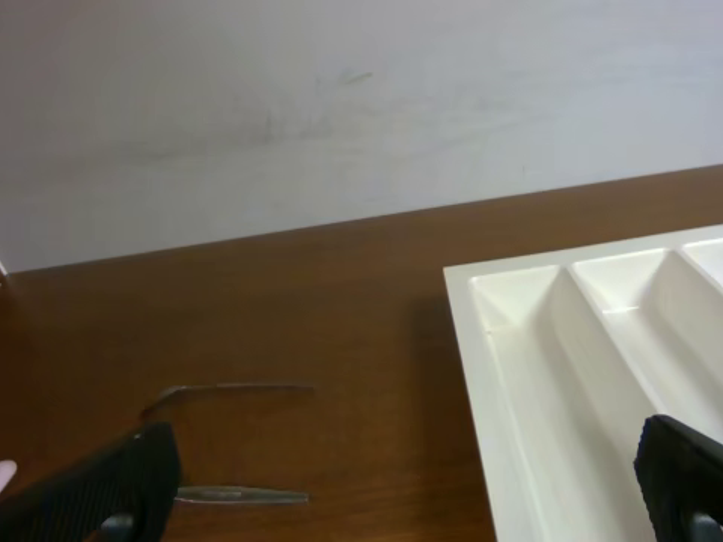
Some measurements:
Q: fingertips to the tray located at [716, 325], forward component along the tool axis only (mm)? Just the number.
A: 196
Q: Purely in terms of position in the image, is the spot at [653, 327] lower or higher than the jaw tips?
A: higher
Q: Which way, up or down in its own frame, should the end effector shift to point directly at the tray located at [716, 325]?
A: down
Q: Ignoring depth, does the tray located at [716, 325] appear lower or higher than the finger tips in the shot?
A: higher
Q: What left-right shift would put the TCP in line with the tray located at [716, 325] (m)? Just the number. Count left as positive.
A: -0.197
